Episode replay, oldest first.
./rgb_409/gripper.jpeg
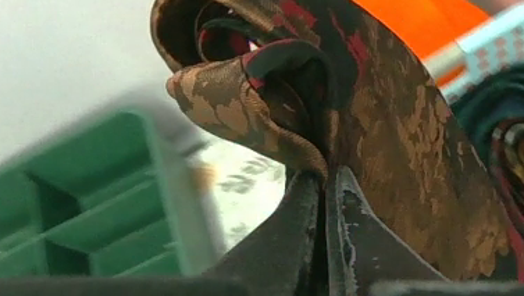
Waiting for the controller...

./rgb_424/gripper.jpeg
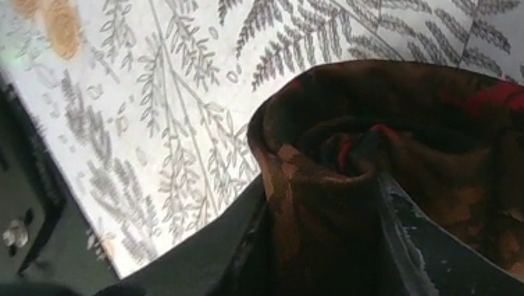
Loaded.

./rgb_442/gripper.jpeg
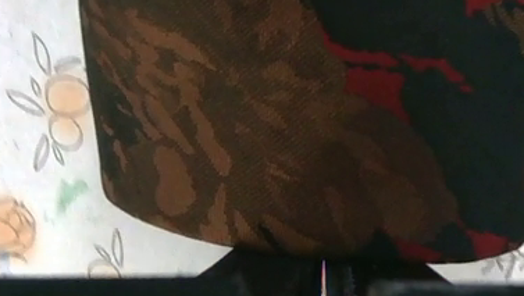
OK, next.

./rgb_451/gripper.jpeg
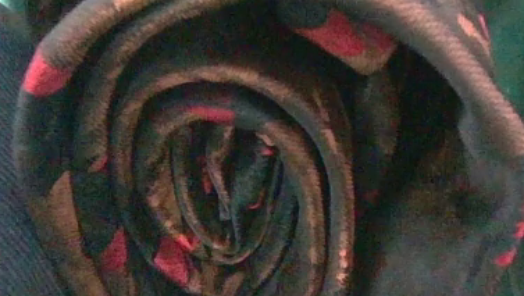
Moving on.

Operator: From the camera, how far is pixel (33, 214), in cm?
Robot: approximately 8.0 centimetres
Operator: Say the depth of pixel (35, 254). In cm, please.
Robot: approximately 8.2 centimetres
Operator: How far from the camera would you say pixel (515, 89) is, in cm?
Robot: approximately 18.0 centimetres
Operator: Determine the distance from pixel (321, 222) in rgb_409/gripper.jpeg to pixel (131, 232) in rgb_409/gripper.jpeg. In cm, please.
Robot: approximately 43.5 centimetres
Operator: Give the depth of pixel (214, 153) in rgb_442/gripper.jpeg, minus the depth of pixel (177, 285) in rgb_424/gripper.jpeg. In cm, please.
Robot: 2.5 centimetres
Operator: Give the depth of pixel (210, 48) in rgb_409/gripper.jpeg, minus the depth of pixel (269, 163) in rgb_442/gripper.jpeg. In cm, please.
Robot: 5.0 centimetres
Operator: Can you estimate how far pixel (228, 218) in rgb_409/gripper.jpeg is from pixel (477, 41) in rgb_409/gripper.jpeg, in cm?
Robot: approximately 24.6 centimetres
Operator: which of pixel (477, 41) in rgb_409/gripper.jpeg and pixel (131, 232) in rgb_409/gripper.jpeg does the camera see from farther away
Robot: pixel (131, 232) in rgb_409/gripper.jpeg
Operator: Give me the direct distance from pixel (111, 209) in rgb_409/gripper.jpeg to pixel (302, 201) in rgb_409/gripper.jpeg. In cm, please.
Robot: approximately 38.8 centimetres
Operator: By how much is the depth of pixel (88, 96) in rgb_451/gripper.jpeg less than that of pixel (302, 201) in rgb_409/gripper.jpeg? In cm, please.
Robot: 4.1 centimetres
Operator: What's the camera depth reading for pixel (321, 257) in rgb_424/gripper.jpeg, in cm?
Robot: approximately 11.7 centimetres
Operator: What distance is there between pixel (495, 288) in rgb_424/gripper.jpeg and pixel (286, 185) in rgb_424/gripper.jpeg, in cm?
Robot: approximately 5.0 centimetres
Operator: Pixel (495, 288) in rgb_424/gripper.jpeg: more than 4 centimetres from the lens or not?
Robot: yes
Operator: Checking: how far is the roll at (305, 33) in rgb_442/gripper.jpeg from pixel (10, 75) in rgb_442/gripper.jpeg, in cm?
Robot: approximately 10.3 centimetres
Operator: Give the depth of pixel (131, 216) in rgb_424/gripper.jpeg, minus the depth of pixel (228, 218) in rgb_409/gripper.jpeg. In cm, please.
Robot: -24.0 centimetres
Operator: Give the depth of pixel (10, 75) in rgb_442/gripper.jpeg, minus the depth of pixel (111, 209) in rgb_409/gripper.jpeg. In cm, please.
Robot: -31.5 centimetres
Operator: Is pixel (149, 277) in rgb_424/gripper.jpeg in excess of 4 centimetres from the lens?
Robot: yes
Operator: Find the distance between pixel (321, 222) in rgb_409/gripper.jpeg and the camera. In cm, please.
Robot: approximately 10.8 centimetres
